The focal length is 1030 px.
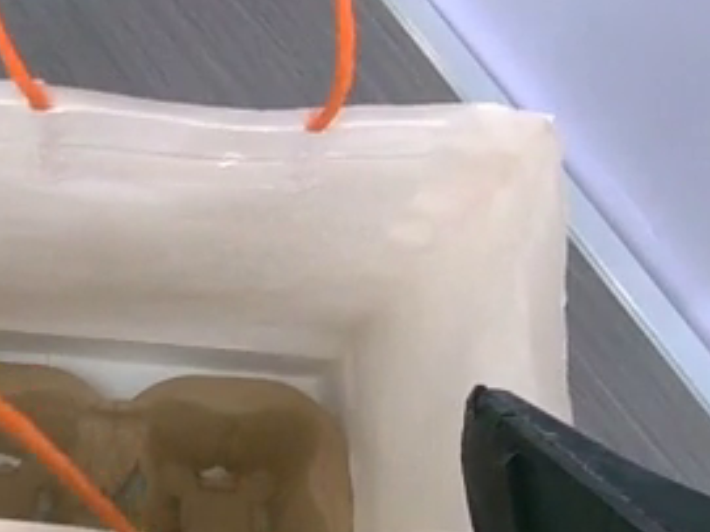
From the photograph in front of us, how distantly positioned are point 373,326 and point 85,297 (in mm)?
119

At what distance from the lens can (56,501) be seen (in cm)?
47.5

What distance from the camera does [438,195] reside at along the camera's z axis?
319 mm

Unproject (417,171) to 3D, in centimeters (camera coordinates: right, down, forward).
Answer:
(1.7, -2.7, 30.6)

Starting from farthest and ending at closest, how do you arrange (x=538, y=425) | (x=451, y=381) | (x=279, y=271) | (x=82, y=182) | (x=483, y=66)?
1. (x=483, y=66)
2. (x=279, y=271)
3. (x=451, y=381)
4. (x=82, y=182)
5. (x=538, y=425)

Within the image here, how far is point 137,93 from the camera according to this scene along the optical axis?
564 mm

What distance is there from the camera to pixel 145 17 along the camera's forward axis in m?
0.58

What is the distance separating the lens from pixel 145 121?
0.27 m

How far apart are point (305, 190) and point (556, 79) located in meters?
0.34

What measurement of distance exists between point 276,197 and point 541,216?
0.252 ft

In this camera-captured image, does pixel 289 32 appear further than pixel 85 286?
Yes

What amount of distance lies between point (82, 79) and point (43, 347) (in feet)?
0.51

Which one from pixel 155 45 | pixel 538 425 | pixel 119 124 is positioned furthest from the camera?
pixel 155 45

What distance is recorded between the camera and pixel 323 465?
0.46m

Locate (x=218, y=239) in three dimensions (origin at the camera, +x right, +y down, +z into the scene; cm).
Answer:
(-4.6, -0.9, 33.8)

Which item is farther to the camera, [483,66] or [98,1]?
[483,66]

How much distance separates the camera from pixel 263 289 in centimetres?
39.3

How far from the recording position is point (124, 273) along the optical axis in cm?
36.4

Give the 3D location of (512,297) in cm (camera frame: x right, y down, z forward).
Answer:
(4.2, 0.9, 29.6)

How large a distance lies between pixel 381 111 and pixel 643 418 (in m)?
0.35

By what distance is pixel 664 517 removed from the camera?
0.323 ft

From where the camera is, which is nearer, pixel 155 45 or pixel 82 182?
pixel 82 182

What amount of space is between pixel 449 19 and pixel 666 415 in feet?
0.86
